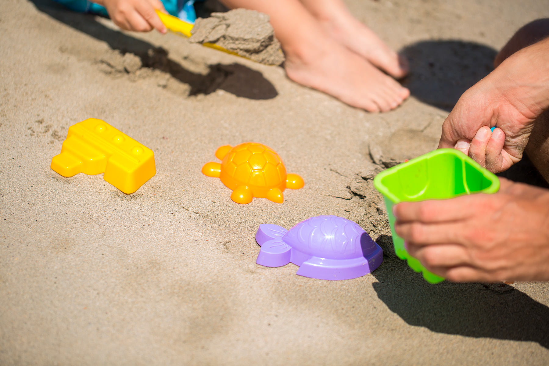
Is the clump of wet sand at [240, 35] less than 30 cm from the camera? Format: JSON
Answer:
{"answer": false}
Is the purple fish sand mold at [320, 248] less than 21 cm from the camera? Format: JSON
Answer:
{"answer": false}
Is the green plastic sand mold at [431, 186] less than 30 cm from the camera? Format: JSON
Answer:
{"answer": false}
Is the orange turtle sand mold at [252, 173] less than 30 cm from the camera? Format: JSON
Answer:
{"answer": false}
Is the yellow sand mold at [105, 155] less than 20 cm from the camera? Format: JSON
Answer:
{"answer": false}
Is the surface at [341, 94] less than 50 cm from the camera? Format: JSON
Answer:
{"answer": false}
